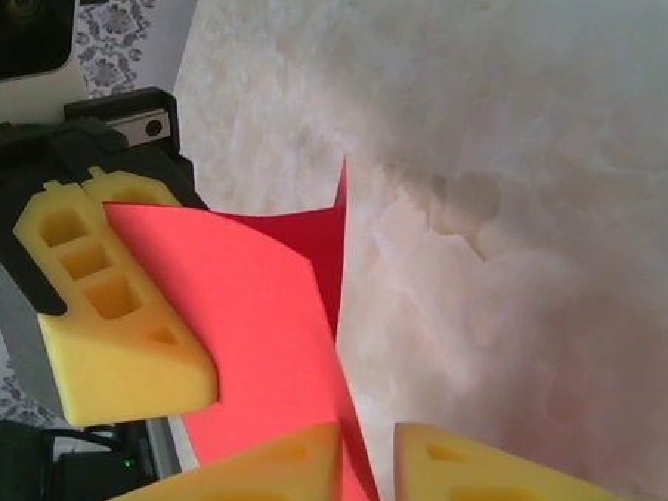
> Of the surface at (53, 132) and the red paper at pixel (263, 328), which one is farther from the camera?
the surface at (53, 132)
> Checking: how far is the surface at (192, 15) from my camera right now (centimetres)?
Around 63.8cm.
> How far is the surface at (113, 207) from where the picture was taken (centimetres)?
13.4cm or so.
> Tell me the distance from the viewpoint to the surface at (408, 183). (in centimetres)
About 23.9cm.
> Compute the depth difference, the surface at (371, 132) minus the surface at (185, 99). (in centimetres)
Approximately -31.1cm.
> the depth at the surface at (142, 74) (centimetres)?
I'd say 65.1cm.
